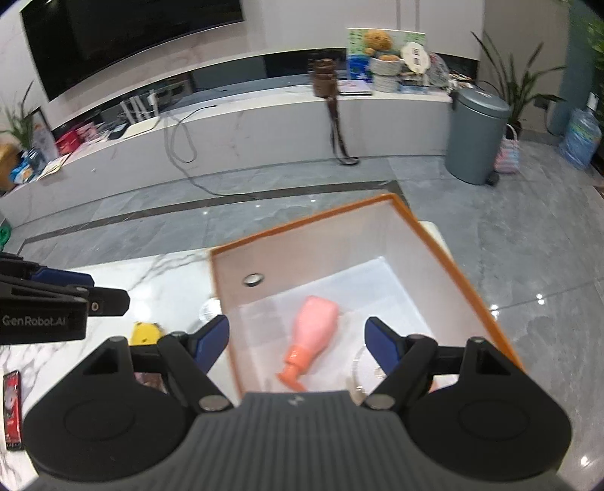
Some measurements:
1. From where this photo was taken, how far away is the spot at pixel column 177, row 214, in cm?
Around 116.0 cm.
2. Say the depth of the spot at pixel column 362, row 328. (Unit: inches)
I'd say 12.8 in.
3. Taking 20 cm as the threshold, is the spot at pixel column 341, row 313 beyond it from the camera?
Yes.
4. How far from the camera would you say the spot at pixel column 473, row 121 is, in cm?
About 89.8 cm from the camera.
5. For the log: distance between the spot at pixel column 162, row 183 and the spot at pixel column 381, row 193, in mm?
Somewhere around 1090 mm.
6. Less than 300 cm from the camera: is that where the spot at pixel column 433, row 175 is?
Yes.
